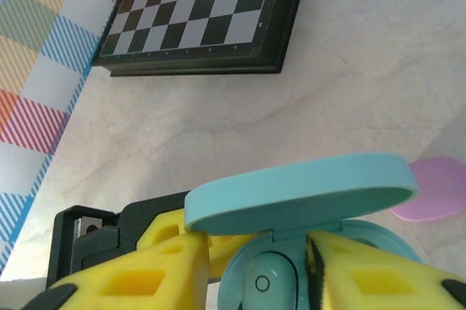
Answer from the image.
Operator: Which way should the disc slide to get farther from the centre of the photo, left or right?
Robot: right
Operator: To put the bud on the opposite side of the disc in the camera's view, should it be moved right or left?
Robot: right
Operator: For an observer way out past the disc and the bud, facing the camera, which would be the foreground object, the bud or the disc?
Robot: the disc
